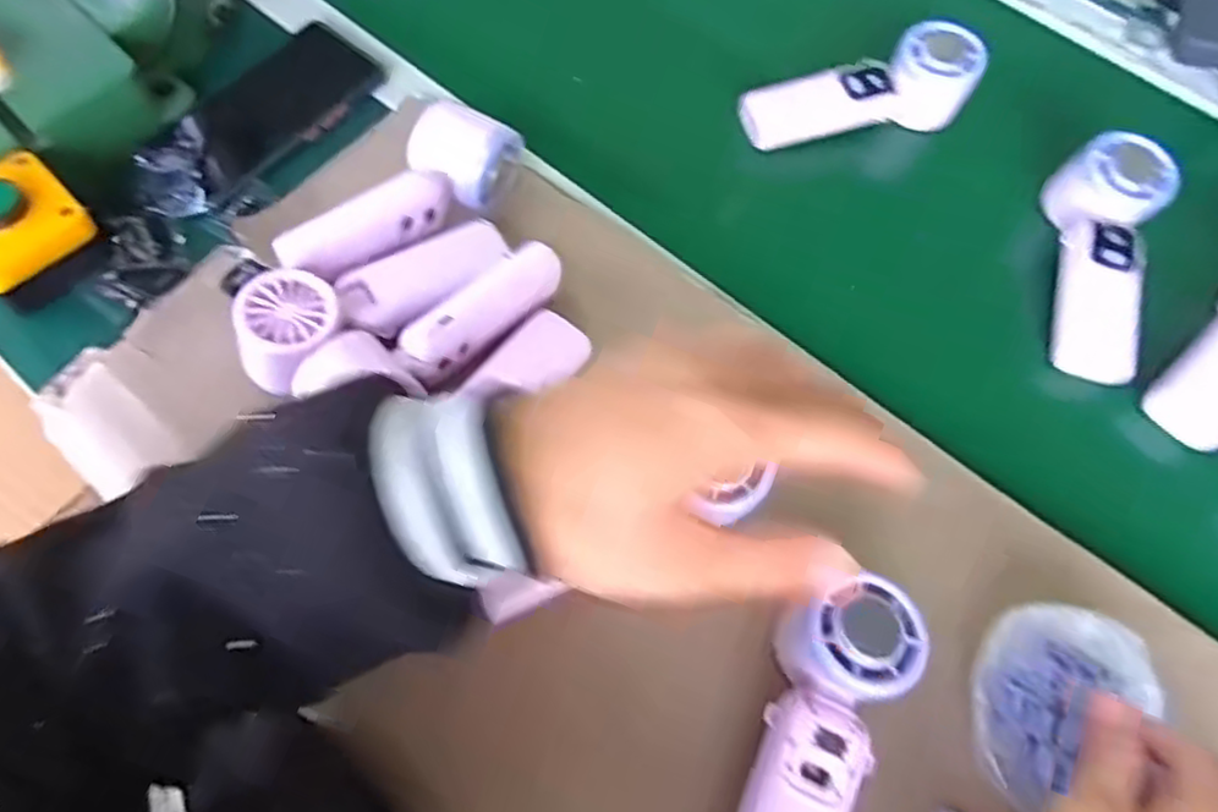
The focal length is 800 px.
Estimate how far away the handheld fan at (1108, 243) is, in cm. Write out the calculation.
Opposite edges: (1127, 132), (1069, 377)
Real size ≈ 16.7 cm
Apparent size = √((1127 − 1069)² + (377 − 132)²) = 252 px
Distance from the camera = focal length × real size / apparent size = 800 × 16.7 / 252 = 53.0 cm
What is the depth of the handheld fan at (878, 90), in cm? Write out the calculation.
Opposite edges: (752, 147), (988, 50)
Real size ≈ 18.2 cm
Apparent size = √((988 − 752)² + (147 − 50)²) = 255 px
Distance from the camera = focal length × real size / apparent size = 800 × 18.2 / 255 = 57.1 cm
